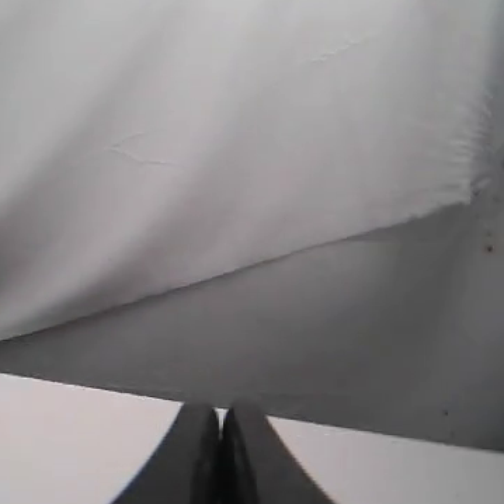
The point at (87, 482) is 0 mm above the table.
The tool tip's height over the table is 301 mm.
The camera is 373 mm above the table.
